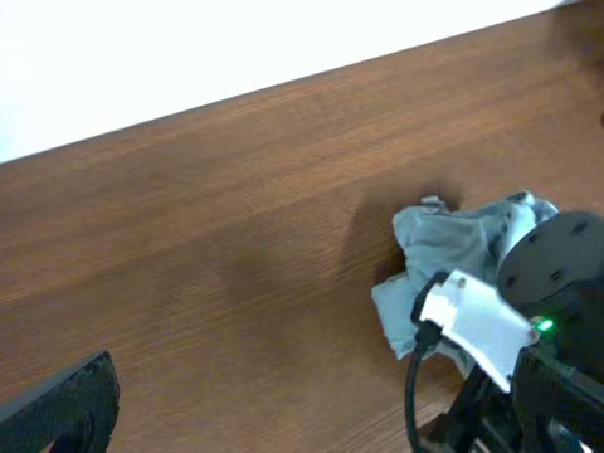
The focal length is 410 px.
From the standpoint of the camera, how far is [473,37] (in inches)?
21.39

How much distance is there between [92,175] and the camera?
440mm

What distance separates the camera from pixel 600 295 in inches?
6.06

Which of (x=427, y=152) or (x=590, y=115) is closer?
(x=427, y=152)

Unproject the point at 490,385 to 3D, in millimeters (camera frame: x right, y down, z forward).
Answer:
(114, 96, 242)

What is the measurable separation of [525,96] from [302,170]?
0.32m

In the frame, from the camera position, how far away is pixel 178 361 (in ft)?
1.29

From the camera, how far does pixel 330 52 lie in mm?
478

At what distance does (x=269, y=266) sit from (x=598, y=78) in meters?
0.52

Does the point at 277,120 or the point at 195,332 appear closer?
the point at 195,332

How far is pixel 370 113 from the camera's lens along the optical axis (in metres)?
0.49

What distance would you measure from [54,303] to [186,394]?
0.15 m

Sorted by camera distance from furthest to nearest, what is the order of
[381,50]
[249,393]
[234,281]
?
[381,50], [234,281], [249,393]

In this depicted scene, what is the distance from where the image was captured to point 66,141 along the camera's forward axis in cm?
44.5

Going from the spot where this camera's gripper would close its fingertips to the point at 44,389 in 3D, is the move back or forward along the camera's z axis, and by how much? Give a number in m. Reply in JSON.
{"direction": "back", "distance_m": 0.020}

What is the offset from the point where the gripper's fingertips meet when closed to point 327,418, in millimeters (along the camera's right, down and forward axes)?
(22, 149, 292)

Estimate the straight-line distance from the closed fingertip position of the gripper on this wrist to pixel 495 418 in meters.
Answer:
0.19

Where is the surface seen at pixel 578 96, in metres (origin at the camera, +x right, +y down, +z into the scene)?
(0.371, -0.175, 0.529)

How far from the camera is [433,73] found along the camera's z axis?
1.701 feet

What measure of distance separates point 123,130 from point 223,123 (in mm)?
109

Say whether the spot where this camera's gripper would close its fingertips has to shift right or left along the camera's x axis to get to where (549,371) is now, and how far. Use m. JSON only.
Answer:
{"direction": "right", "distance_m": 0.046}

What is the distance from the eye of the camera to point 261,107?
18.99 inches

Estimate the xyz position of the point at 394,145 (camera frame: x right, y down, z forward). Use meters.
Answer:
(0.110, -0.097, 0.482)

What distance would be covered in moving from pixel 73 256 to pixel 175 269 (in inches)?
3.97

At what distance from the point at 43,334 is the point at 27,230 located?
0.11 m

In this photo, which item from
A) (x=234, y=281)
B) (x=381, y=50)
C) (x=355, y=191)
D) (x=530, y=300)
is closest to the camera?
(x=530, y=300)

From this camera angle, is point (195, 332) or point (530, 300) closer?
point (530, 300)
